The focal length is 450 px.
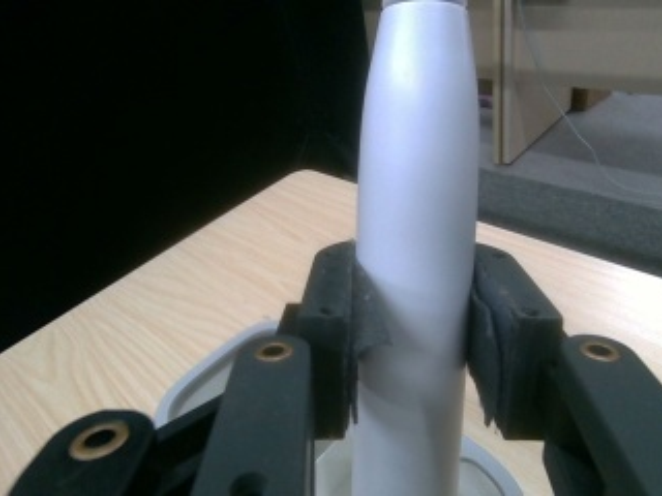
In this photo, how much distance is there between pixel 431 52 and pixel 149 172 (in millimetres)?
758

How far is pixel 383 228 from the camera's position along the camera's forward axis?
0.086m

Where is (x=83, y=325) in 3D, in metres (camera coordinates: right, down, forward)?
(-0.231, 0.073, 0.441)

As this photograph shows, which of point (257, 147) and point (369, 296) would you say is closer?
point (369, 296)

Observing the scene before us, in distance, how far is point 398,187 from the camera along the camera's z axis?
0.083 metres

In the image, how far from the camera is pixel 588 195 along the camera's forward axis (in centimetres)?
141.7

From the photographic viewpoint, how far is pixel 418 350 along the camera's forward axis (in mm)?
87

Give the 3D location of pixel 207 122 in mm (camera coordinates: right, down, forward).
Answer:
(-216, -222, 817)

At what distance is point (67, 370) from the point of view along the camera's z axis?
396mm

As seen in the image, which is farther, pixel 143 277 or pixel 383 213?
pixel 143 277

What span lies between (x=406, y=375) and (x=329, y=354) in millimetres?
23

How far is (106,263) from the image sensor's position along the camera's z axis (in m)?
0.754

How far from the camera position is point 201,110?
31.63 inches

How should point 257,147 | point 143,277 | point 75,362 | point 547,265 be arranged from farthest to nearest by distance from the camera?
1. point 257,147
2. point 143,277
3. point 75,362
4. point 547,265

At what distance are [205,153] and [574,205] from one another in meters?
1.157

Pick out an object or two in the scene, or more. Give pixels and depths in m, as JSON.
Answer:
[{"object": "thick white handle", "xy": [416, 207], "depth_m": 0.083}]

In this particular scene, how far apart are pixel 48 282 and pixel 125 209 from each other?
0.152 metres

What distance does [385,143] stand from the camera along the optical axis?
8.4 centimetres
